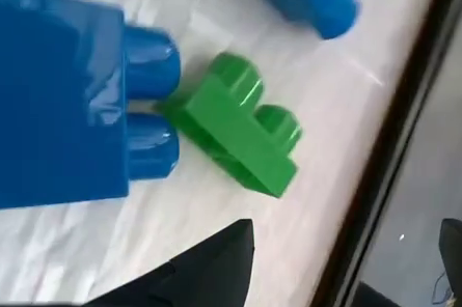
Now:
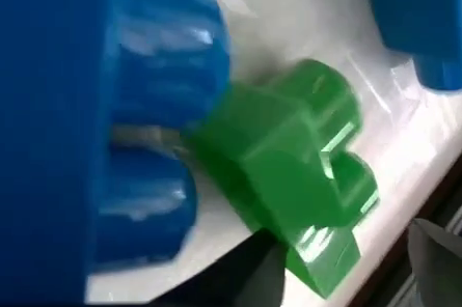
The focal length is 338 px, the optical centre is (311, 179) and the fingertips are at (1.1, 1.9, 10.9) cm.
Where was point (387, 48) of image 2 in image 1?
[289, 21]
